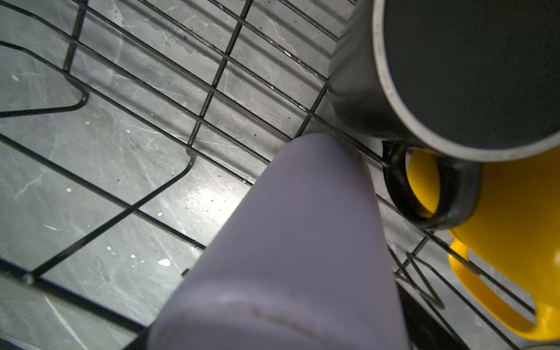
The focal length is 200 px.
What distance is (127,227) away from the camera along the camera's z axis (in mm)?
213

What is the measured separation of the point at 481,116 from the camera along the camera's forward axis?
0.061 meters

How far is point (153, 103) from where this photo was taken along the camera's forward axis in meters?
0.181

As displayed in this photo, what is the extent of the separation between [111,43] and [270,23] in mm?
139

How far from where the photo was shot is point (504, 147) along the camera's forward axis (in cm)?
6.3

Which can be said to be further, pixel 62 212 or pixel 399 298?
pixel 62 212

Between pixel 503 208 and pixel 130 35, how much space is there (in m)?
0.266

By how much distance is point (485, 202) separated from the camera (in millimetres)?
97

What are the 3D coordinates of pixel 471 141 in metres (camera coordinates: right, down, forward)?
(0.057, -0.008, 0.063)

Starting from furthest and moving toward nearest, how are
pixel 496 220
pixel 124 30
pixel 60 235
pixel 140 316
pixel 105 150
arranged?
pixel 140 316 > pixel 60 235 > pixel 105 150 > pixel 124 30 > pixel 496 220

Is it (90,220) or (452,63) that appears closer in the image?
(452,63)

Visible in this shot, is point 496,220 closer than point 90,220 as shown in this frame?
Yes

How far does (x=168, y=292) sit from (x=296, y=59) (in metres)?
0.275

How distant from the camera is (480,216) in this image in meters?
0.099

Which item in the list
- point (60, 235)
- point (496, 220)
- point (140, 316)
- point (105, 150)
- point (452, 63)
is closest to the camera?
point (452, 63)

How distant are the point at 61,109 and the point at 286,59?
0.648 feet

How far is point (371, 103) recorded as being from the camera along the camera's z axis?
76mm

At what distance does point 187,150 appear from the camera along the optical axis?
189 millimetres

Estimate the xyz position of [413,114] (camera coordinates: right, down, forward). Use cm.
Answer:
(3.7, -1.6, 6.1)

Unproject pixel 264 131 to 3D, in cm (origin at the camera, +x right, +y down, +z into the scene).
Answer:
(-2.6, -3.3, 18.4)

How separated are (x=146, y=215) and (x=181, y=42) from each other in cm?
13.6

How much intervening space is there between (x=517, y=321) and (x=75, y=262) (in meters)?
0.399

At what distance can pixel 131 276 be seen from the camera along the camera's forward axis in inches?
8.97
